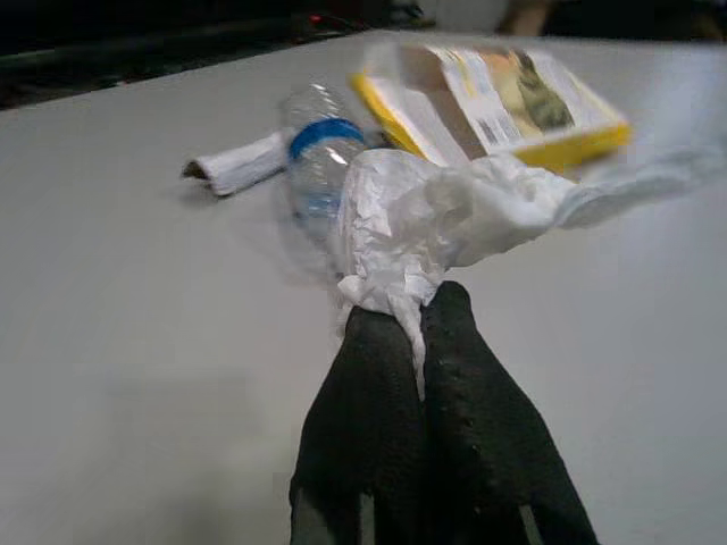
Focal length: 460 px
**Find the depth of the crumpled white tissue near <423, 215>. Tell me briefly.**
0.099 m.

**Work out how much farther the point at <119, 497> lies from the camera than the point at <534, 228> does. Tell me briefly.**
My estimate is 0.047 m.

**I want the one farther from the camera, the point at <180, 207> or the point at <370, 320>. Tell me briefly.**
The point at <180, 207> lies farther out.

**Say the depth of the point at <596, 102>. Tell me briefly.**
The camera is 0.328 m from the point at <596, 102>.

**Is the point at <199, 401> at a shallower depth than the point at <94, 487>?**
No.

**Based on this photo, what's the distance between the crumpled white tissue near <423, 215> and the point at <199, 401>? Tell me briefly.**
Approximately 0.112 m.

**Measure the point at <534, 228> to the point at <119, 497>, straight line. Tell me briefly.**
Looks like 0.136 m.

